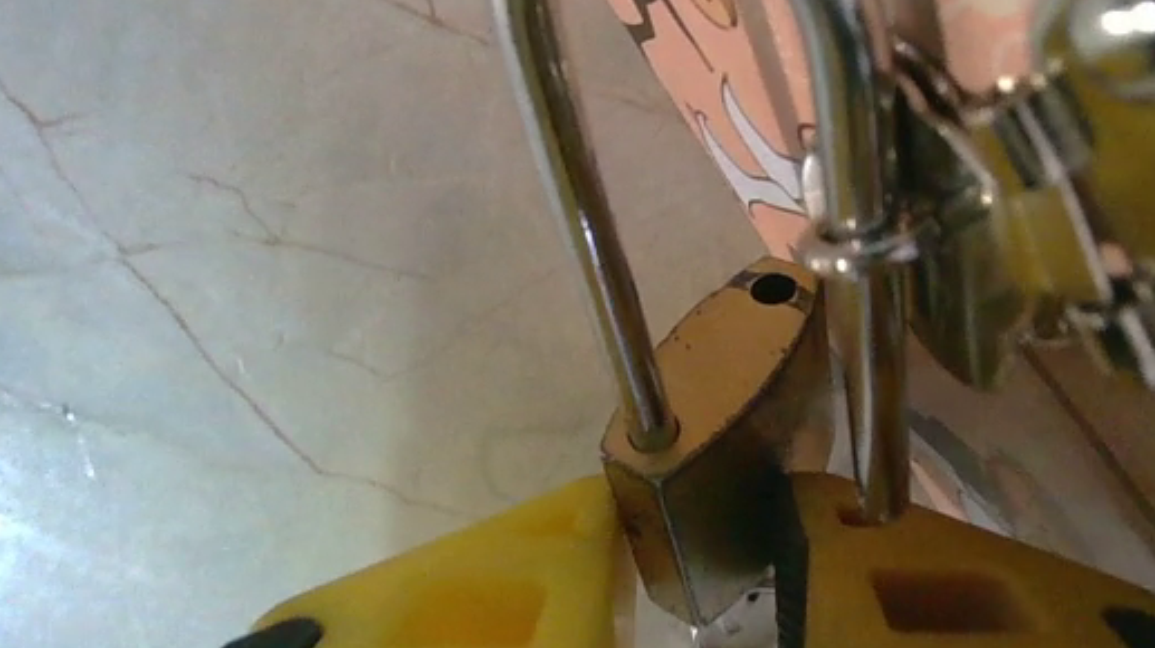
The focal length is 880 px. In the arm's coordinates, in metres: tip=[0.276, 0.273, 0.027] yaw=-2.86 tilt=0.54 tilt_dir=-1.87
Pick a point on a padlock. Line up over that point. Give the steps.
Padlock: at (745, 360)
Going straight down, the gripper lands at: (707, 526)
Offset right in the picture ≈ 0.001 m
Offset up in the picture ≈ 0.019 m
Picture right, in the arm's axes = (cos(yaw), sin(yaw)) = (cos(-2.86), sin(-2.86)) = (-0.961, -0.278)
Picture up, in the arm's axes = (-sin(yaw), cos(yaw)) = (0.278, -0.961)
Move = offset right · picture right + offset up · picture up = 0.001 · (-0.961, -0.278) + 0.019 · (0.278, -0.961) = (0.004, -0.019) m
Target = tip + move = (0.276, 0.273) + (0.004, -0.019) = (0.280, 0.254) m
Distance to move = √(0.004² + (-0.019)²) = 0.019 m
Lined up already (within 0.02 m)? 0.019 < 0.02, so yes
